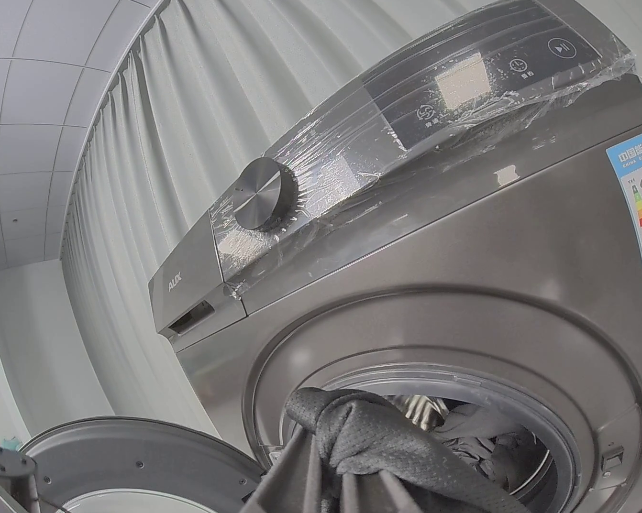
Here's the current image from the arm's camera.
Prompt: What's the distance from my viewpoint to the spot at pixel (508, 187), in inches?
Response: That's 4.9 in.

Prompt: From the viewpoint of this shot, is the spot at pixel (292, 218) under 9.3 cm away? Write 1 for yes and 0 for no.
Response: 0

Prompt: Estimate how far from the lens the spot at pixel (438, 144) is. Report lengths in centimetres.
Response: 13.5 cm or so.

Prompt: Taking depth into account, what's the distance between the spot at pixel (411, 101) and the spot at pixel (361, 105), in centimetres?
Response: It comes to 3.6 cm.

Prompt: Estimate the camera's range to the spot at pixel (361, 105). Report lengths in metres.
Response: The depth is 0.164 m.

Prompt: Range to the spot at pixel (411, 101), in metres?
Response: Roughly 0.144 m from the viewpoint.

